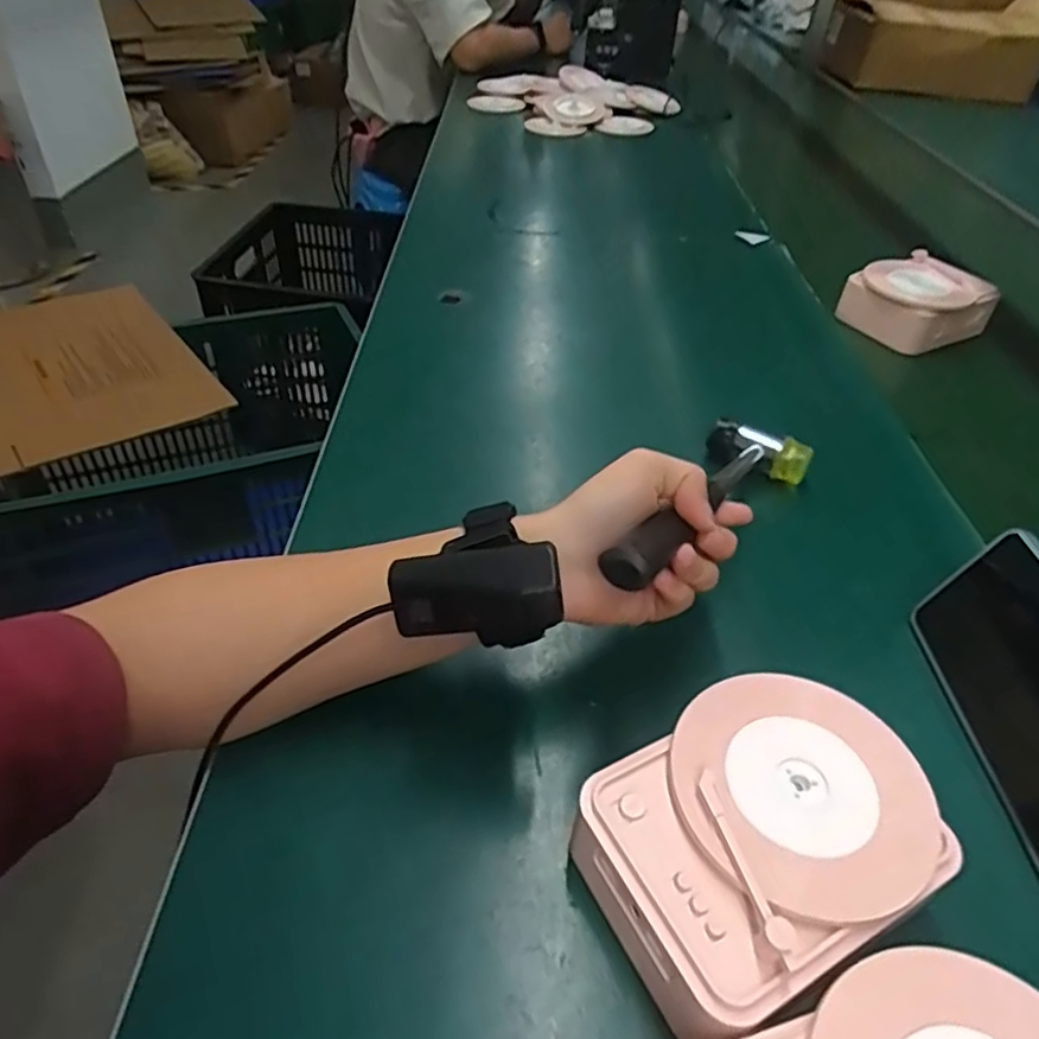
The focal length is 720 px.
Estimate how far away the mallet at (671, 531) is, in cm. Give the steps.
Edges: (599, 570), (794, 438)
Actual size ≈ 13.2 cm
Size in pixels = √((794 - 599)² + (570 - 438)²) = 235 px
Distance from the camera = focal length · actual size / size in pixels = 720 · 13.2 / 235 = 40.4 cm
